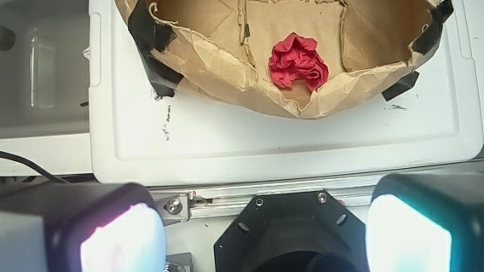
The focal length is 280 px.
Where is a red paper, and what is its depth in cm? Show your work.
Position in the image: (298, 61)
Edge pixels: (269, 59), (325, 64)
Apparent size = sqrt((325 - 269)**2 + (64 - 59)**2) = 56 px
Real size ~ 5.3 cm
Depth = focal length * real size / apparent size = 280 * 5.3 / 56 = 26.5 cm
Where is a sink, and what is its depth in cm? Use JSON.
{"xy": [39, 63], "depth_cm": 30.6}
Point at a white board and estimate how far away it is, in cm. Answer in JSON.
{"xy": [277, 141], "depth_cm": 28.3}
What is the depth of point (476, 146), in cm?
28.0
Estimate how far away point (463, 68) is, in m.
0.288
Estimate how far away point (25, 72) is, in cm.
30.5
